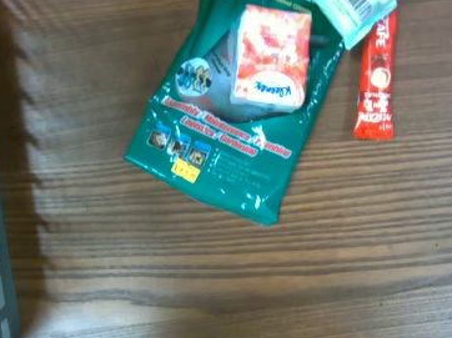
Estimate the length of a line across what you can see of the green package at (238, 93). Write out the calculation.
True size ≈ 12.7 cm
Edge pixels: (170, 66), (314, 123)
Size in pixels = √((314 - 170)² + (123 - 66)²) = 155 px
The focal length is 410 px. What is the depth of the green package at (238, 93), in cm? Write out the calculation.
Depth = focal length · true size / size in pixels = 410 · 12.7 / 155 = 33.6 cm
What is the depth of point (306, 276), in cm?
36.8
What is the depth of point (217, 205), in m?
0.35
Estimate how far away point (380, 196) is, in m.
0.36
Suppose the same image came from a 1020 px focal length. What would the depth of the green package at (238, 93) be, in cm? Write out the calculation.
Depth = focal length · true size / size in pixels = 1020 · 12.7 / 155 = 83.6 cm
